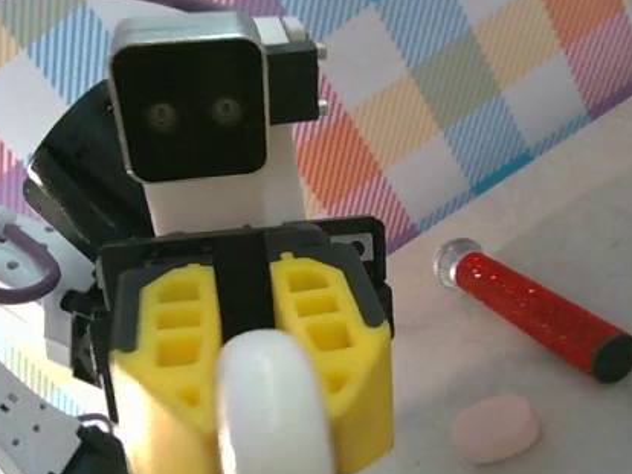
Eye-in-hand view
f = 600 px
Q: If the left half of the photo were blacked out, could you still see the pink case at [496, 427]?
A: yes
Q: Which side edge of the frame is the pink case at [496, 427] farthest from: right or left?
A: left
